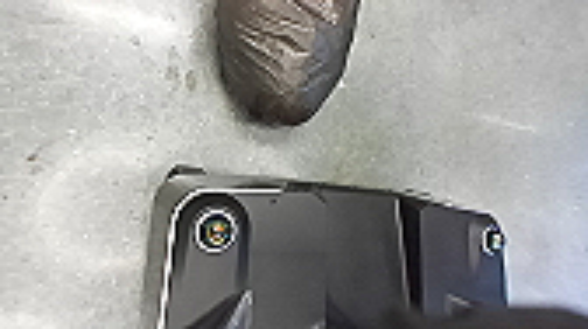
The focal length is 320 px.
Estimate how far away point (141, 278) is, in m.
0.654
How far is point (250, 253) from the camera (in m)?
0.436
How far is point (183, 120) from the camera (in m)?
0.669
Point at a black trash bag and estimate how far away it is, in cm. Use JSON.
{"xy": [285, 36], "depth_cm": 54.1}
